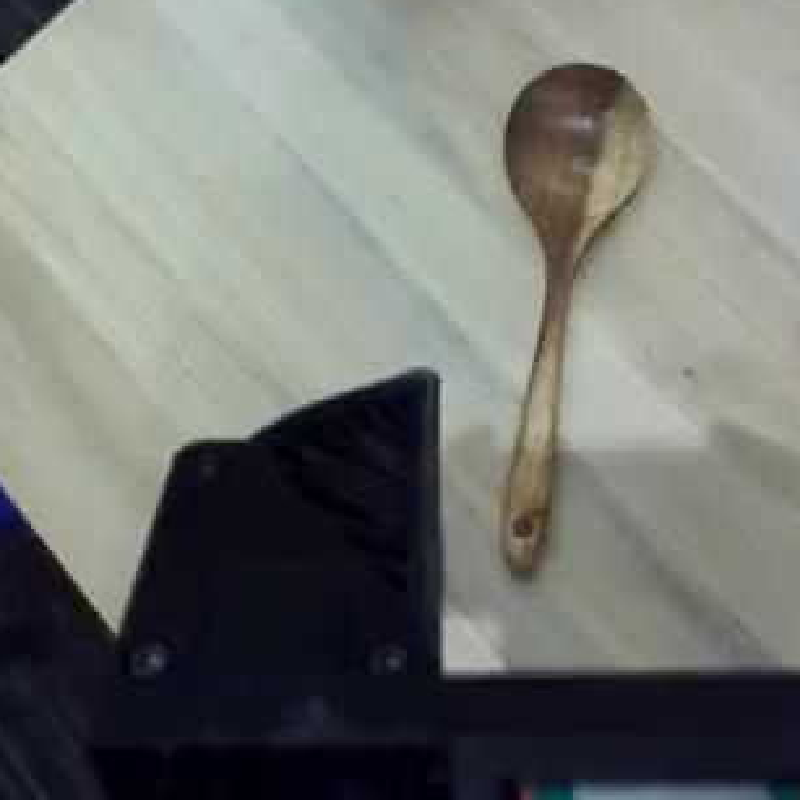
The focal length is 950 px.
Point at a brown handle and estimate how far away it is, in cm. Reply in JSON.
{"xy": [538, 426], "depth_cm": 43.6}
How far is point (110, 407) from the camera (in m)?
0.479
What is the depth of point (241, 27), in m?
0.514
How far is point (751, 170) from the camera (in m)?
0.461
